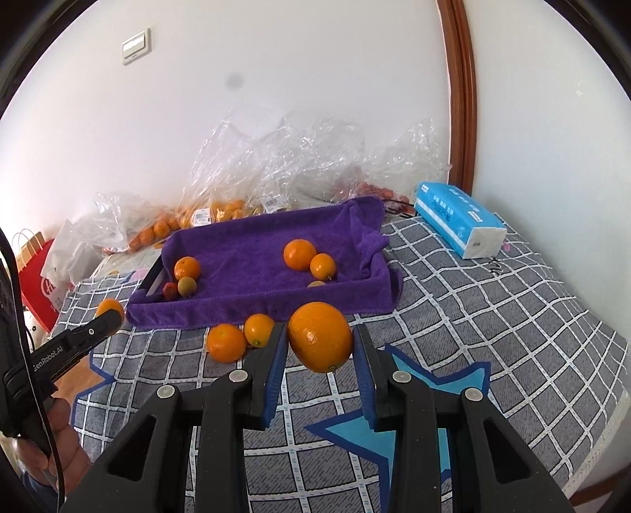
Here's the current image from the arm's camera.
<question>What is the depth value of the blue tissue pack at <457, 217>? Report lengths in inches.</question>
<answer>Depth: 11.9 inches.</answer>
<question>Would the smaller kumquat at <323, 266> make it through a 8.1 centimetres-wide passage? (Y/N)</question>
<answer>Y.</answer>
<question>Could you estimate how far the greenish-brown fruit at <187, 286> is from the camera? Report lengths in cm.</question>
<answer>Approximately 29.0 centimetres.</answer>
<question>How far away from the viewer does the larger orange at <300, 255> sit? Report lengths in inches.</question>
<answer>11.9 inches.</answer>
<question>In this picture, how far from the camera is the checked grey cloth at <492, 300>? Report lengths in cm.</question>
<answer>Looks like 23.9 centimetres.</answer>
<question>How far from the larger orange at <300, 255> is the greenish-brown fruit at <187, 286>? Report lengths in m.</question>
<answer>~0.158 metres</answer>
